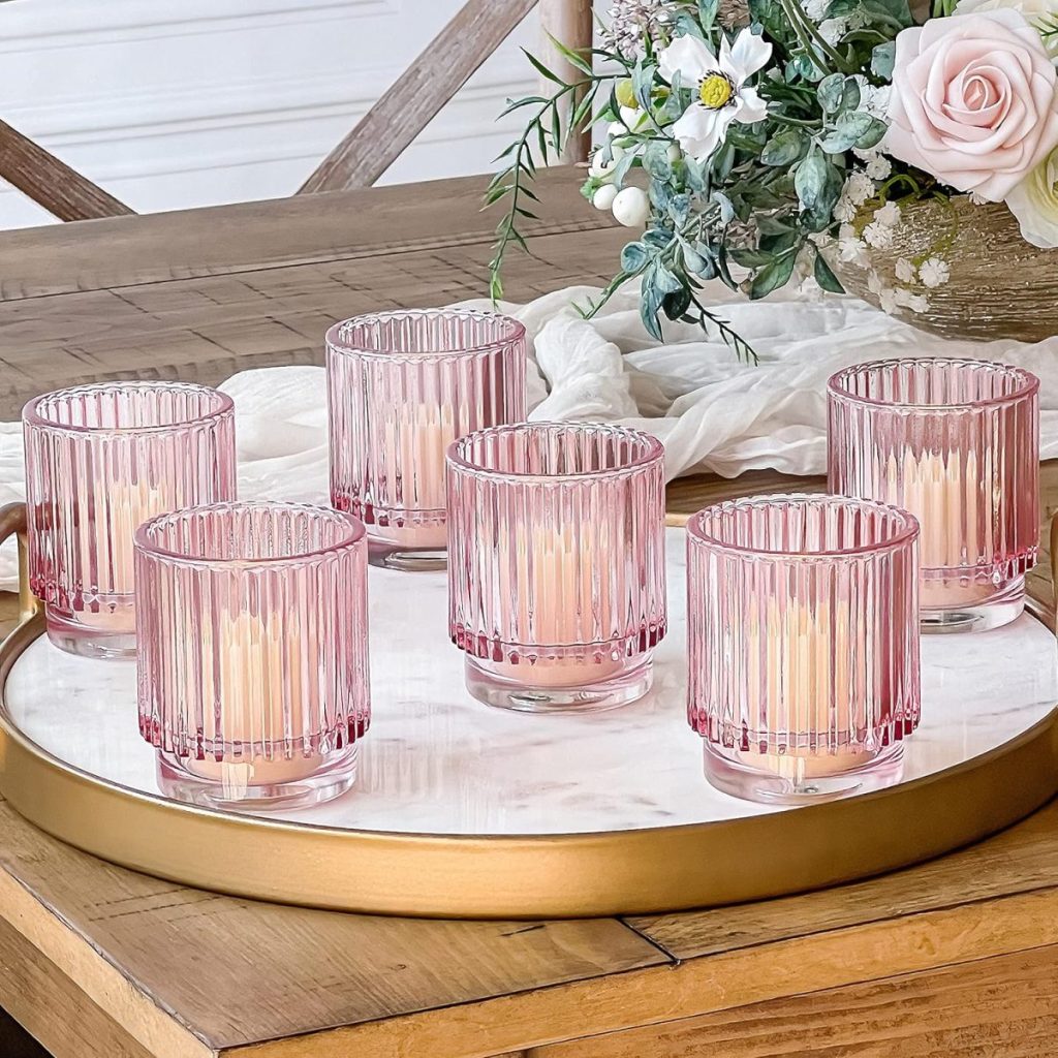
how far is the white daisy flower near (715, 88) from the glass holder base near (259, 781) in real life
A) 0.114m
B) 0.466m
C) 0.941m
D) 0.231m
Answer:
B
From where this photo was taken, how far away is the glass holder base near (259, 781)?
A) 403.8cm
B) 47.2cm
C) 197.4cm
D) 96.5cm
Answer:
D
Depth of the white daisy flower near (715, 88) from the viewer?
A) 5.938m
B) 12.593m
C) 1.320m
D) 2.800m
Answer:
C
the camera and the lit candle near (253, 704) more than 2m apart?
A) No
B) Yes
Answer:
A
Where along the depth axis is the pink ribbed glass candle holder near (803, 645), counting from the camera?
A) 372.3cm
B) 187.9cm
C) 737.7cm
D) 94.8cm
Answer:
D
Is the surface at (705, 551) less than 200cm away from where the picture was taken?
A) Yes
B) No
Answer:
A
